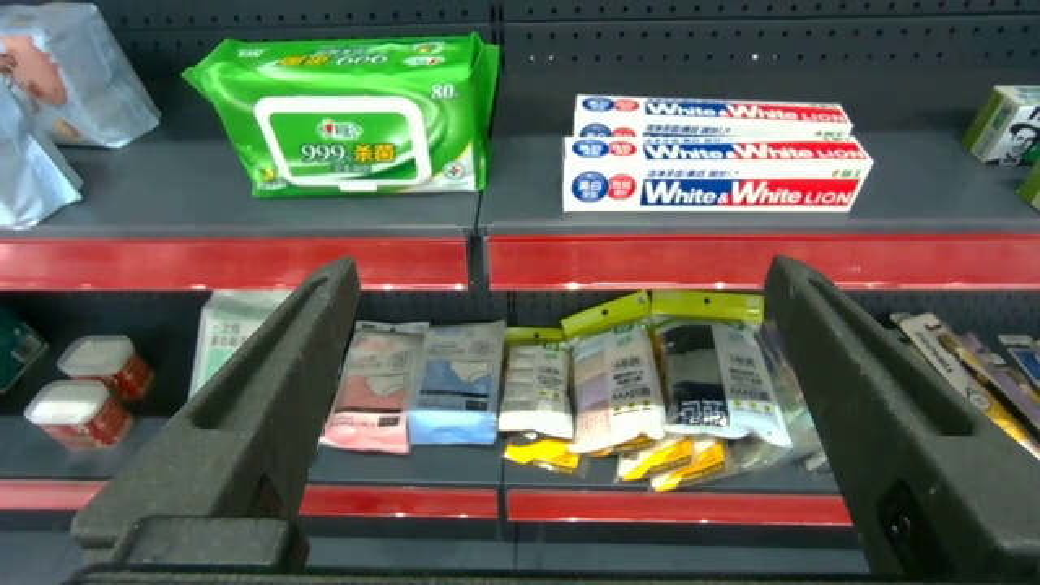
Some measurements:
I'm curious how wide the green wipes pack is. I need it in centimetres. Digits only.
10.7
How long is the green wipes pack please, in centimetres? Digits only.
18.6
